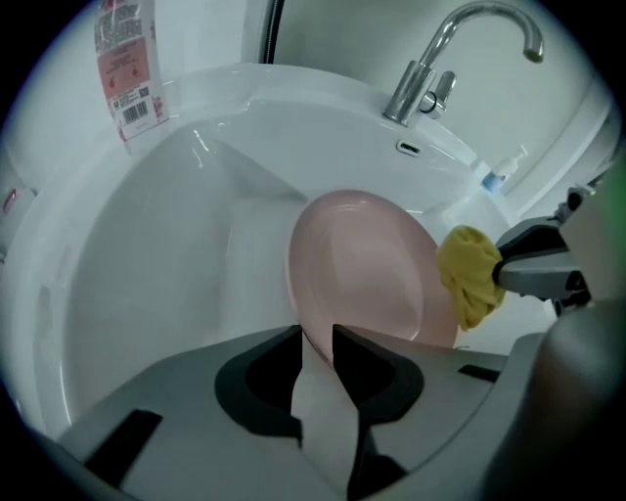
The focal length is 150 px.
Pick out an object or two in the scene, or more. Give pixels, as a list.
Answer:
- pink label (132,69)
- yellow cloth (468,274)
- pink plate (368,263)
- chrome tap (404,92)

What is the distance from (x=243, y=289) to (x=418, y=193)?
1.085 feet

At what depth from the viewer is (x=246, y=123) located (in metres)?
0.122

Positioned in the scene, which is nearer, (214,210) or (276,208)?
(214,210)

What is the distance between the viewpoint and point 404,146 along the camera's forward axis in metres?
0.173

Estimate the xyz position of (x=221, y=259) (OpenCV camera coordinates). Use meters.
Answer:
(-0.103, 0.009, 0.146)

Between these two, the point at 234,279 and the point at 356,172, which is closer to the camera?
the point at 234,279

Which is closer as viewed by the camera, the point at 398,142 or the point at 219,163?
the point at 219,163

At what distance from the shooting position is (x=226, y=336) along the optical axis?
0.122m

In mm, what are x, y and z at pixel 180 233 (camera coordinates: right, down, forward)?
(-125, -17, 109)

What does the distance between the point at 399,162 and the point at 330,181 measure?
0.116 metres

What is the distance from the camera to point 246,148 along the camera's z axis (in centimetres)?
14.3

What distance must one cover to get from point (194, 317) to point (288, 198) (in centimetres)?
18.5

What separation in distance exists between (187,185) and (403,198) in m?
0.326

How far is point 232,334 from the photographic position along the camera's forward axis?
0.125 meters

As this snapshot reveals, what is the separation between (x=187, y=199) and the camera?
0.115 meters

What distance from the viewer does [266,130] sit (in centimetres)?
13.4

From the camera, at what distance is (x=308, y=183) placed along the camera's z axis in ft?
0.650
